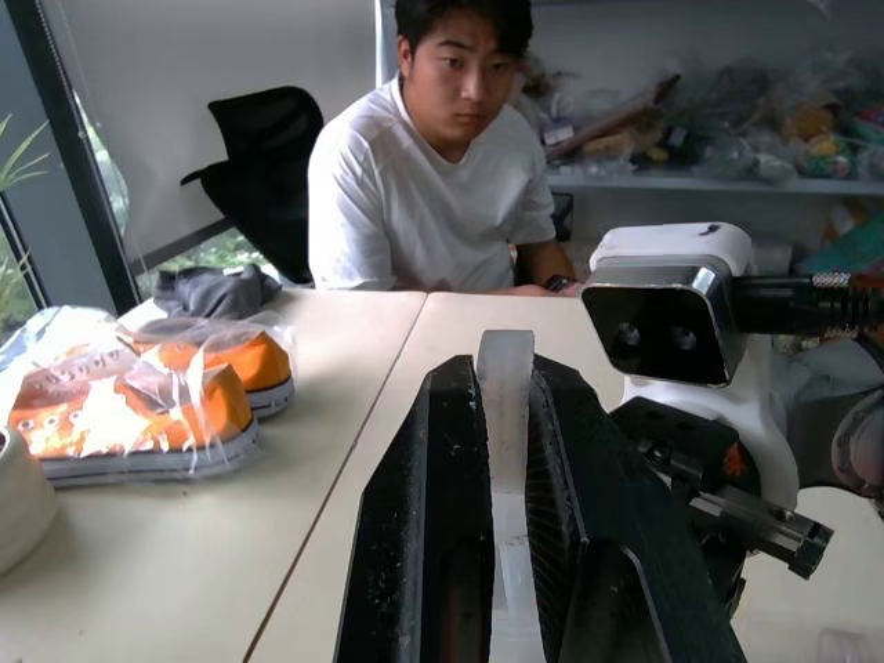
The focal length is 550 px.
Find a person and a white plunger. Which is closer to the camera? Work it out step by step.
Person: at (442, 181), depth ≈ 90.9 cm
White plunger: at (504, 442), depth ≈ 9.6 cm
Compare the depths: 9.6 < 90.9
Closer to the camera: white plunger
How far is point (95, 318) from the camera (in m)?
0.498
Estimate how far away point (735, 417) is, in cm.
18.0
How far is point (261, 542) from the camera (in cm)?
38.1
